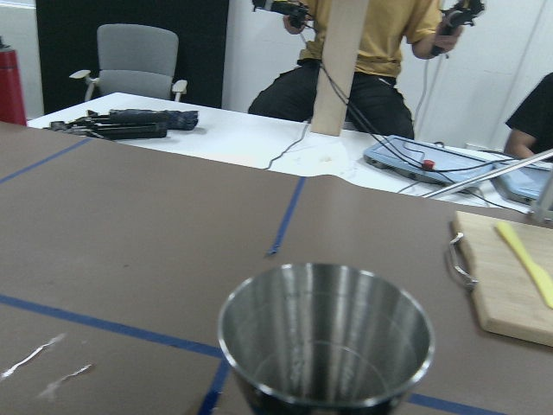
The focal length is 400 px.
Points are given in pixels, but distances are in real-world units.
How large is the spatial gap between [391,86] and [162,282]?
134.3 centimetres

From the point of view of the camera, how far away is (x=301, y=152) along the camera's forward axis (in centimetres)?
105.6

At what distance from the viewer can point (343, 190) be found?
0.654 meters

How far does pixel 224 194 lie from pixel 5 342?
33.7 centimetres

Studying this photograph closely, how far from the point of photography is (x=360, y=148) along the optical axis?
1161mm

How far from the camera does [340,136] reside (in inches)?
49.20

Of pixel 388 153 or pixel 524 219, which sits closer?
pixel 524 219

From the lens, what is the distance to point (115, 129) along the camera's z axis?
3.259 feet

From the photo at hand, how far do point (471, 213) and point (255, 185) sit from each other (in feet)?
1.109

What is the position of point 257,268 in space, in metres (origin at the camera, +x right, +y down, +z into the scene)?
(-0.021, 0.066, 0.450)

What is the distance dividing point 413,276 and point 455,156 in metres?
0.739

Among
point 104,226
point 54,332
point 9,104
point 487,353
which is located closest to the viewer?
point 54,332

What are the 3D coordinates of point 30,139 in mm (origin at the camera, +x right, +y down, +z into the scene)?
(-436, -124, 709)

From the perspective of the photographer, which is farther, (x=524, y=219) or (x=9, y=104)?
(x=9, y=104)

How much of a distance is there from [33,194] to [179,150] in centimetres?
49.4

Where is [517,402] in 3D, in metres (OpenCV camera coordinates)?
(0.197, 0.158, 0.327)

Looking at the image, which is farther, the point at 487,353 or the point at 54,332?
the point at 487,353

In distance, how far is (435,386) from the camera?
1.095 ft

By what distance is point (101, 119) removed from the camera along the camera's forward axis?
0.986 m

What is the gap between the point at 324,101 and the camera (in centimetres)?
120.6

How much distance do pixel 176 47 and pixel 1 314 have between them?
2196 millimetres

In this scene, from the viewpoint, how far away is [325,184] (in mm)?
666

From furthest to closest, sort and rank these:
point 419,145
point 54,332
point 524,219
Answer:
point 419,145
point 524,219
point 54,332
